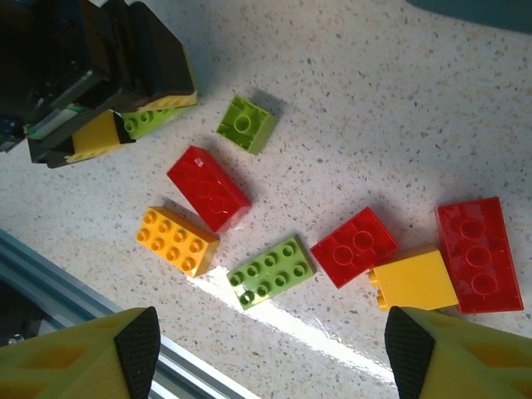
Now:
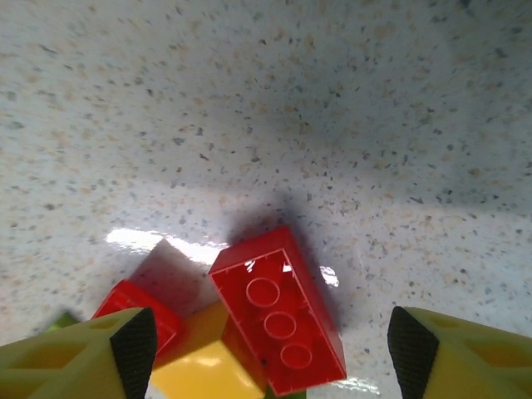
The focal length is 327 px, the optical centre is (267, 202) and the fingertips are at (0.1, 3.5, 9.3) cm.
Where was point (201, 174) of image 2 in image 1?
[432, 157]
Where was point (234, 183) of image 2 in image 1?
[454, 166]
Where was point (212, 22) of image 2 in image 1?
[468, 73]
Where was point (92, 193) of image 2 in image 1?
[353, 156]
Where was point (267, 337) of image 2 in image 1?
[465, 265]
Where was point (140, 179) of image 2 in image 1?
[388, 153]
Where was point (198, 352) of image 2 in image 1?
[419, 256]
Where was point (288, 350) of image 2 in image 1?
[479, 278]
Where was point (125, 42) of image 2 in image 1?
[409, 77]
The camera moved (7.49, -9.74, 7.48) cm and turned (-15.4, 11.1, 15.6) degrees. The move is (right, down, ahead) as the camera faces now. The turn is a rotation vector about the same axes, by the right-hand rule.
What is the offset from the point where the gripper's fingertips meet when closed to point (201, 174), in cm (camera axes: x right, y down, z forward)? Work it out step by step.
In image 1: (432, 157)
Lens distortion: small
Without the rotation = (432, 157) rotated by (15.4, -11.1, -15.6) degrees = (340, 33)
Shift in y = 33 − 174 = -141 px
Pixels from centre = 33 − 202 = -169 px
Depth = (focal length × move down − pixels from centre × move ahead) ÷ shift = (327 × (-9.74) − (-169) × 7.48) ÷ (-141) = (-3184.98 − (-1264.12)) ÷ (-141) = -1920.86 ÷ (-141) = 13.6 cm
Right of the camera = (x − centre x) × depth ÷ focal length = (201 − 267) × 13.6 ÷ 327 = -2.7 cm
Down from the camera = (y − centre y) × depth ÷ focal length = (174 − 202) × 13.6 ÷ 327 = -1.2 cm
From the fingertips = (right, down, depth) − fingertips = (-2.7, -1.2, 13.6) − (0.1, 3.5, 9.3) = (-2.8, -4.7, 4.3) cm
Is that point where the fingertips would close? no
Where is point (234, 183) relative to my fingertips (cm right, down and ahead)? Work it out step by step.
In image 1: (454, 166)
Lens distortion: small
Without the rotation = (454, 166) rotated by (15.4, -11.1, -15.6) degrees = (362, 38)
Shift in y = 38 − 183 = -145 px
Pixels from centre = 38 − 202 = -164 px
Depth = (focal length × move down − pixels from centre × move ahead) ÷ shift = (327 × (-9.74) − (-164) × 7.48) ÷ (-145) = (-3184.98 − (-1226.72)) ÷ (-145) = -1958.26 ÷ (-145) = 13.5 cm
Right of the camera = (x − centre x) × depth ÷ focal length = (234 − 267) × 13.5 ÷ 327 = -1.4 cm
Down from the camera = (y − centre y) × depth ÷ focal length = (183 − 202) × 13.5 ÷ 327 = -0.8 cm
From the fingertips = (right, down, depth) − fingertips = (-1.4, -0.8, 13.5) − (0.1, 3.5, 9.3) = (-1.5, -4.3, 4.2) cm
Is that point where the fingertips would close? no
